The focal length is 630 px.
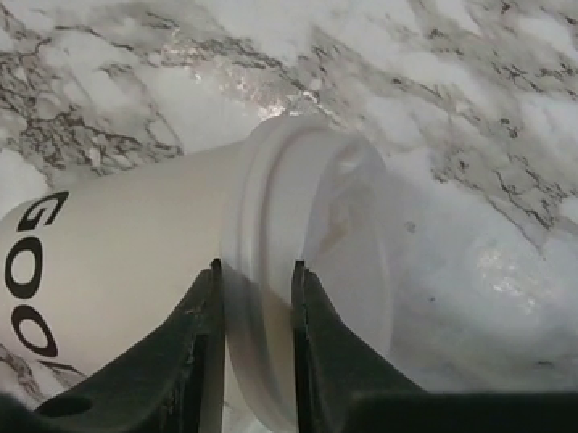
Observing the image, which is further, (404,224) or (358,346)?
(404,224)

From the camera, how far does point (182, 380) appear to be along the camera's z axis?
0.09 metres

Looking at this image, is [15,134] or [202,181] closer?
[202,181]

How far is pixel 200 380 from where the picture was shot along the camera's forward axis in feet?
0.30

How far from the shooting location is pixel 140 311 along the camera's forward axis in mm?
169

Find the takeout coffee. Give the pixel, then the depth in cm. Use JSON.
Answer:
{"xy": [115, 272], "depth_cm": 17.3}

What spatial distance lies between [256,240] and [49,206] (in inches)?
3.60

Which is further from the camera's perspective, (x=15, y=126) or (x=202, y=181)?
(x=15, y=126)

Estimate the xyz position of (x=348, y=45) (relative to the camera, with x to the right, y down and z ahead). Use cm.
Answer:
(2.3, -6.5, 23.8)

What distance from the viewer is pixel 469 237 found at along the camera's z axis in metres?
0.23

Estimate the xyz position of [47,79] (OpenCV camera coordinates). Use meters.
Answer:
(-0.101, -0.057, 0.263)

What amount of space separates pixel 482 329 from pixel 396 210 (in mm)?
53

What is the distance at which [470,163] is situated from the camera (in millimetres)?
231

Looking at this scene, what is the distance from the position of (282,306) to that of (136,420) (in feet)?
0.27

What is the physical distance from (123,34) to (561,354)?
8.21 inches

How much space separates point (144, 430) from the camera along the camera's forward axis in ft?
0.20

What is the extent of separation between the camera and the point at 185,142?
0.827 ft

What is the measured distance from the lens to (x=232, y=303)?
14.4 centimetres
